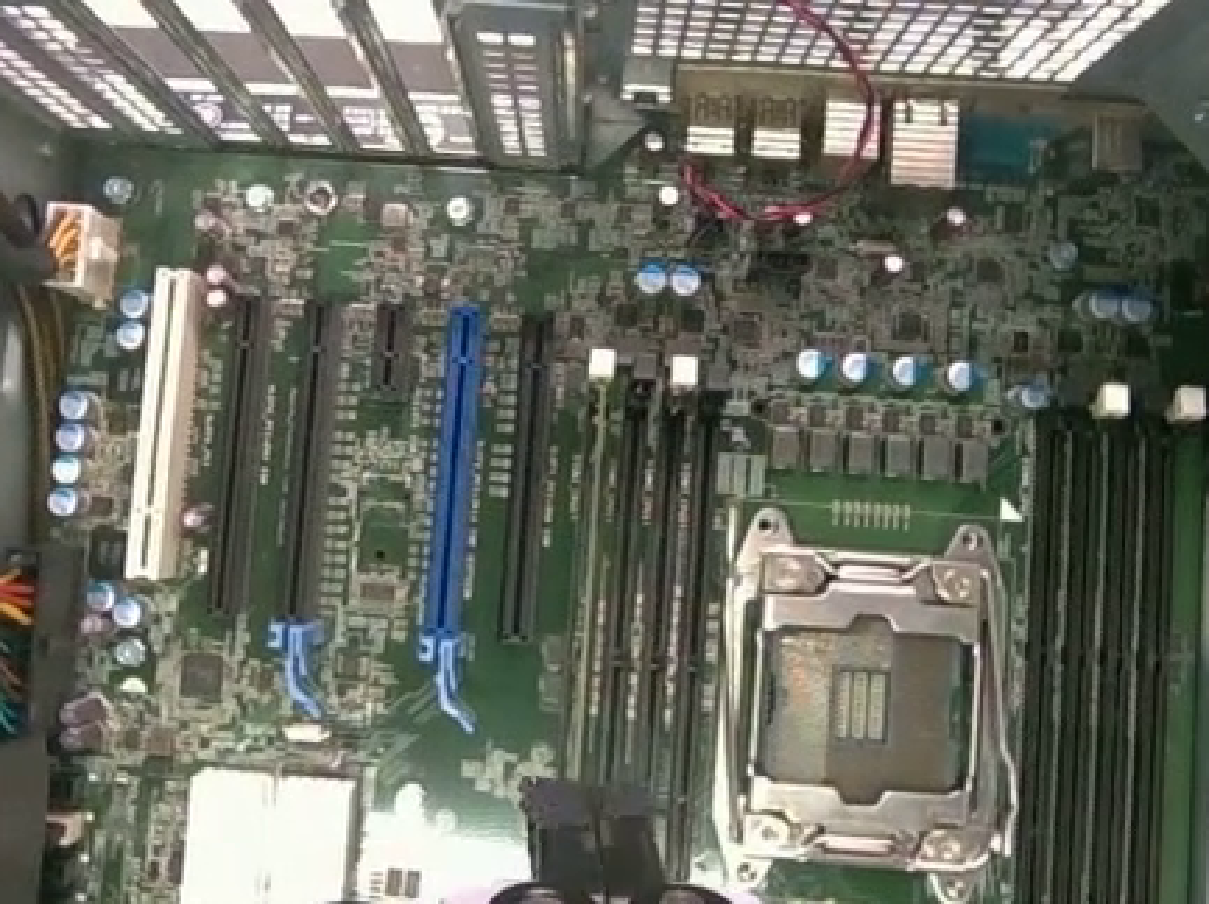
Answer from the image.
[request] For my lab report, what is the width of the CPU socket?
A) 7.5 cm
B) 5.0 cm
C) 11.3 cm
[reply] A
